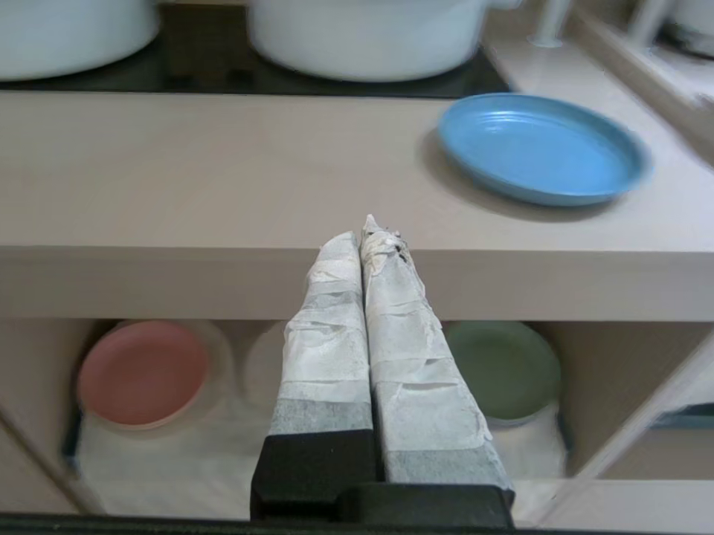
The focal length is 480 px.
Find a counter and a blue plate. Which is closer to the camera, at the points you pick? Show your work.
Counter: at (139, 193), depth ≈ 41.5 cm
Blue plate: at (541, 147), depth ≈ 48.7 cm
Depths: 41.5 < 48.7
Closer: counter
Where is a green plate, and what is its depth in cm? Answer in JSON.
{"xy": [504, 368], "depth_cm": 76.1}
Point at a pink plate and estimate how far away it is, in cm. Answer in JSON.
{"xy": [143, 371], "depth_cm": 75.4}
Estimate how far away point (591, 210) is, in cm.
41.7
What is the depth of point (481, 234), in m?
0.39
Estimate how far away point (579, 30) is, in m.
0.71
